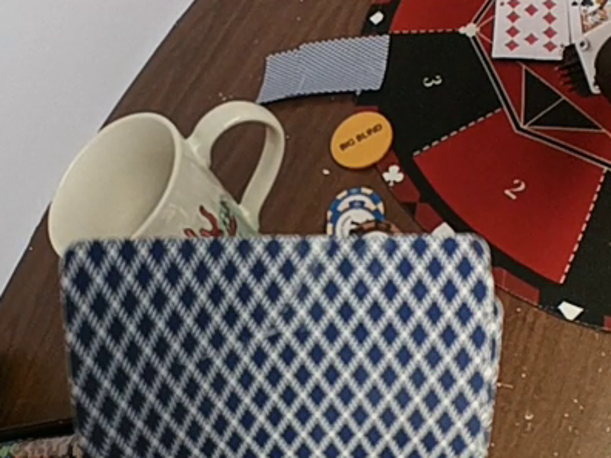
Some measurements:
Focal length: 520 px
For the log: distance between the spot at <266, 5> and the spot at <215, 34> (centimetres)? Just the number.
6.3
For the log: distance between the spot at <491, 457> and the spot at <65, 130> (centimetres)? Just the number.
49.3
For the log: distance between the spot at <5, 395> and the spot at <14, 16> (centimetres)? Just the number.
36.3
